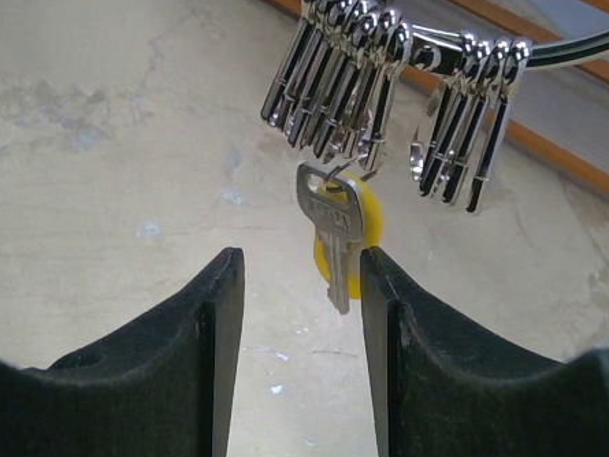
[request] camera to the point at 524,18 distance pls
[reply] Maybe 0.651 meters.
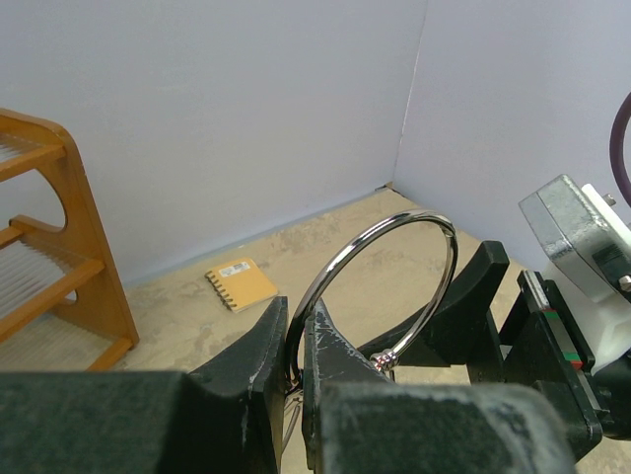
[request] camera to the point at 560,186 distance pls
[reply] Maybe 0.162 meters.
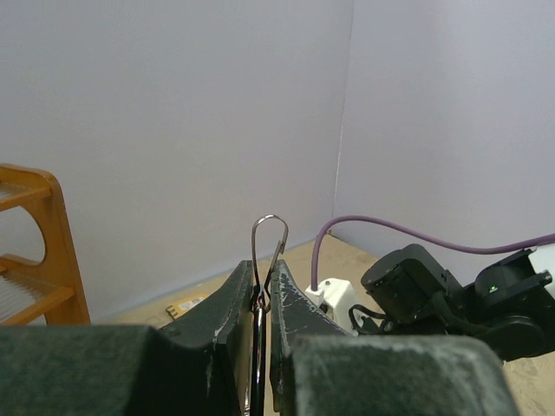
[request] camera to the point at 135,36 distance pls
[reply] Maybe 0.535 meters.
